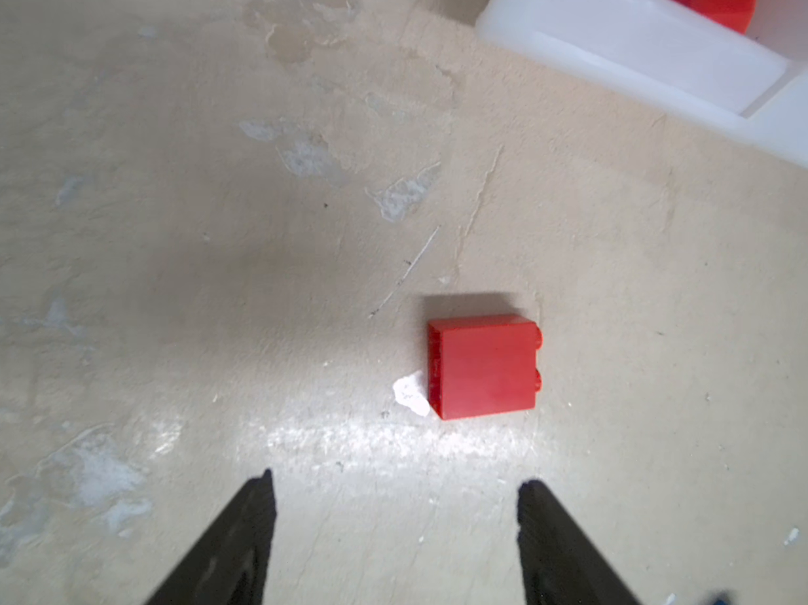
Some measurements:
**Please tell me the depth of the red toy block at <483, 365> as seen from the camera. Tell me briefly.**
Around 160mm.

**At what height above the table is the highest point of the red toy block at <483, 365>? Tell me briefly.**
Its top is 15mm up.

